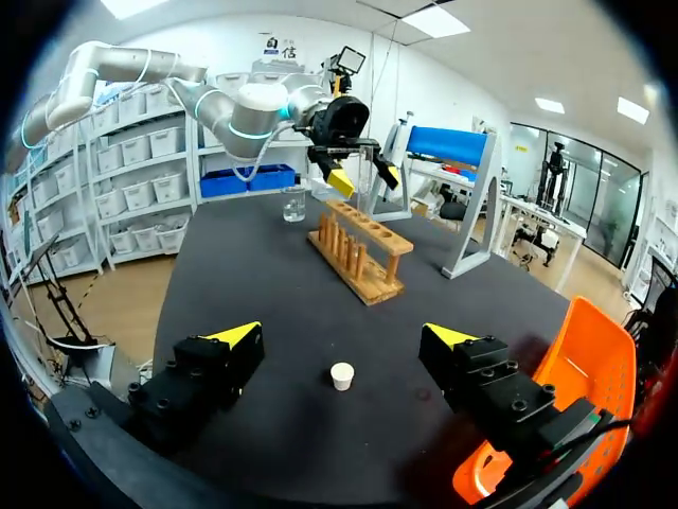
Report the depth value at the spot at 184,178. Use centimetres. 162.5cm from the camera.
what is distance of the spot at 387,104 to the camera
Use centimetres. I'd estimate 253.2cm.
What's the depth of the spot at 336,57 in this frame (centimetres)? The camera is 136.8cm from the spot at 336,57.
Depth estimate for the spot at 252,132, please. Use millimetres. Somewhere near 378mm.
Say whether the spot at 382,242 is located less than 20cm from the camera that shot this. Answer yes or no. no
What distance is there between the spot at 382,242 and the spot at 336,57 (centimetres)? My estimate is 191.3cm.
